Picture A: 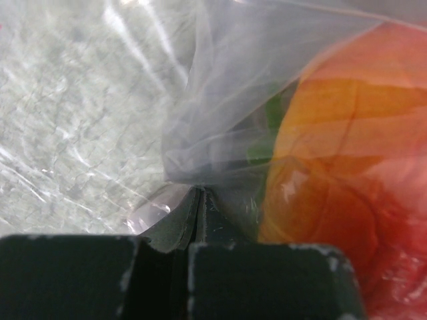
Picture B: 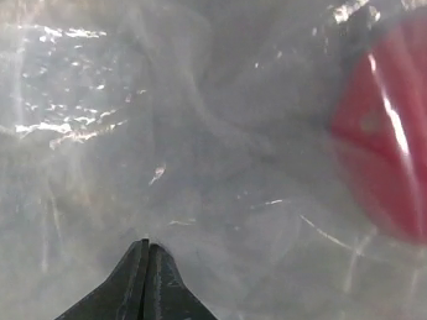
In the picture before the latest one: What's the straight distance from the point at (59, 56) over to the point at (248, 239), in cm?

10.0 cm

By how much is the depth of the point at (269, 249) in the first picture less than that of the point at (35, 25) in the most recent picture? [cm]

13.6 cm

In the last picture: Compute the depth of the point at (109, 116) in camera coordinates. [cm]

18.1 cm

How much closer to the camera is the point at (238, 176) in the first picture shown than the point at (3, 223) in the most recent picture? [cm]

5.5 cm

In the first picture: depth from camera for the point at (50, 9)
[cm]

9.0 cm

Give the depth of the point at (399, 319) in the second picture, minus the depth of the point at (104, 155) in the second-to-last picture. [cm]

8.2 cm

